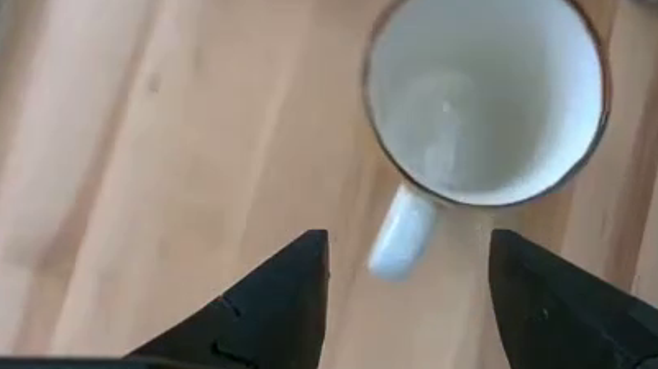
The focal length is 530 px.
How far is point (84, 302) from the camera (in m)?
0.304
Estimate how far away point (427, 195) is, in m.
0.196
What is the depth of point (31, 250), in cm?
30.7
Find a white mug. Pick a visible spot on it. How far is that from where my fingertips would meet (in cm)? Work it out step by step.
Where the fingertips would meet: at (417, 255), depth ~ 11.0 cm
White mug: at (486, 72), depth ~ 21.3 cm
Forward = object depth - fingertip depth = 21.3 - 11.0 = 10.3 cm
Right of the fingertips ~ 3.8 cm
Down from the fingertips ~ -5.5 cm
Total distance = sqrt(forward**2 + right**2 + down**2) = sqrt(10.3**2 + 3.8**2 + (-5.5)**2) = 12.3 cm
